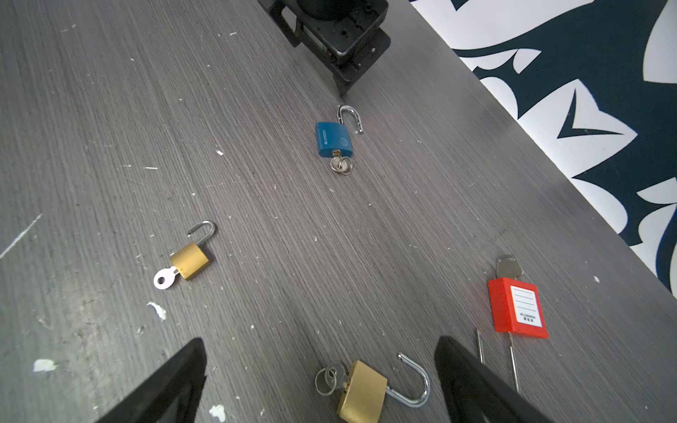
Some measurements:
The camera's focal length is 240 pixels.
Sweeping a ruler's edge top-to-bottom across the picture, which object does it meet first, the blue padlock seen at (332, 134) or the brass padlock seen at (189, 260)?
the blue padlock
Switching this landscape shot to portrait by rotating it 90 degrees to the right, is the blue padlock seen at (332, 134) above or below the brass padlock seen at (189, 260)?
below
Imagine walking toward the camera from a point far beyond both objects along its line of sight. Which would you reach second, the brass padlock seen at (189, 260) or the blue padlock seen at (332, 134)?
the brass padlock
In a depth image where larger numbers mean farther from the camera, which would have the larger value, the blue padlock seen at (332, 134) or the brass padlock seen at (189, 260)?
the blue padlock
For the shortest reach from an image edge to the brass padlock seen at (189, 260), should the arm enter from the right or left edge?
left
